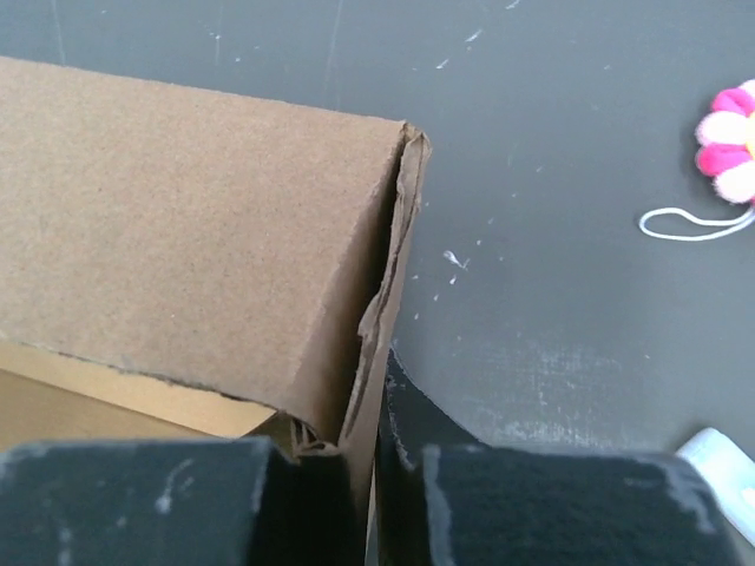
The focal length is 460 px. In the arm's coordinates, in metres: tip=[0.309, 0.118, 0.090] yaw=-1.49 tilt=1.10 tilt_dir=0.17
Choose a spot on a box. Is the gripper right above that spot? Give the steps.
Box: pixel (205, 244)
Spot straight below the gripper: (365, 349)
Error right in the picture ≈ -0.024 m
Error up in the picture ≈ 0.018 m
Picture right, in the arm's axes = (cos(yaw), sin(yaw)) = (cos(-1.49), sin(-1.49)) = (0.081, -0.997)
Picture up, in the arm's axes = (-sin(yaw), cos(yaw)) = (0.997, 0.081)
Move = error right · picture right + error up · picture up = -0.024 · (0.081, -0.997) + 0.018 · (0.997, 0.081) = (0.016, 0.025) m
Goal = tip + move = (0.309, 0.118) + (0.016, 0.025) = (0.325, 0.143) m
Length of the move = √(0.016² + 0.025²) = 0.030 m
Lined up (within 0.02 m)? 0.030 ≥ 0.02, so no
